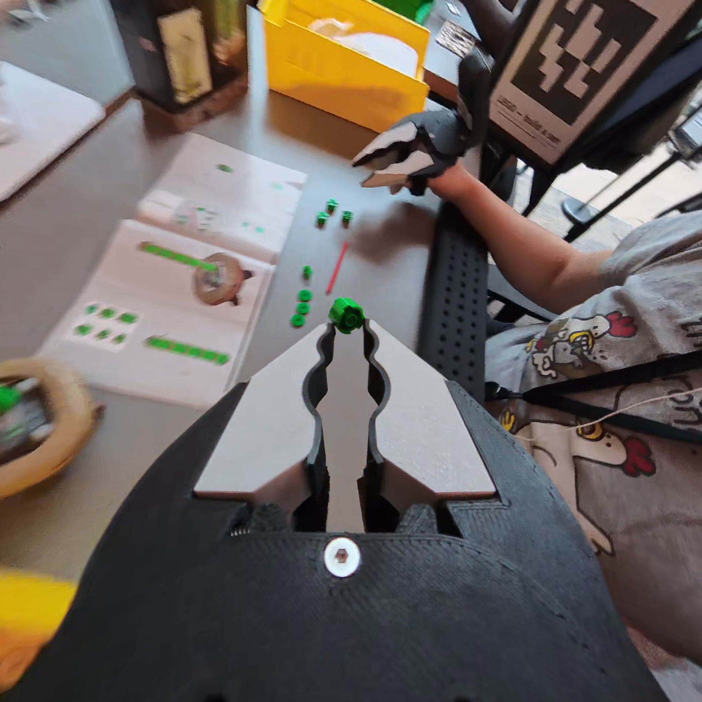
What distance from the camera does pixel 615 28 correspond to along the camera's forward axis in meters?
0.471

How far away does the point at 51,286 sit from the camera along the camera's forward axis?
305 millimetres

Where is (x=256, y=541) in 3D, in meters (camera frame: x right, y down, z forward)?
(-0.017, 0.034, 0.052)

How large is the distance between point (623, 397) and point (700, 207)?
74.93 inches

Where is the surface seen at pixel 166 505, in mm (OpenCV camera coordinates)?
(-39, 32, 62)

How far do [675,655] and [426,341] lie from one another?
341mm

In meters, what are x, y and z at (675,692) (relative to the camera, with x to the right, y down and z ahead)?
(0.246, 0.259, 0.224)

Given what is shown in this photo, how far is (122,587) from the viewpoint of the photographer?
0.050m

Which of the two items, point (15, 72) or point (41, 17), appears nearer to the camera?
point (15, 72)

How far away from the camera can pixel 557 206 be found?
2.100m

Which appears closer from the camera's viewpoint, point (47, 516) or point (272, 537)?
point (272, 537)

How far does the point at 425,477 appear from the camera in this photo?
0.067 meters

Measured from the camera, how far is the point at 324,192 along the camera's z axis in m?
0.473

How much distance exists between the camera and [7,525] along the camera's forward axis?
230 mm

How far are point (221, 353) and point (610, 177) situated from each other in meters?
3.215

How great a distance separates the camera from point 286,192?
44.9 cm

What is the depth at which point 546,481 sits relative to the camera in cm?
6.6

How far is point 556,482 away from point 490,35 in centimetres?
116.1

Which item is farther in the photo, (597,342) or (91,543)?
(597,342)

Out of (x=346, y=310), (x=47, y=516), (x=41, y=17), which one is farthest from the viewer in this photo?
(x=41, y=17)

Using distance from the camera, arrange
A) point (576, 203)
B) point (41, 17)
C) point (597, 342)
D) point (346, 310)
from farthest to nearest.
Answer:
point (576, 203)
point (41, 17)
point (597, 342)
point (346, 310)

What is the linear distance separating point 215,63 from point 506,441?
1.995ft

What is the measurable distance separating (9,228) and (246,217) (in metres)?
0.245
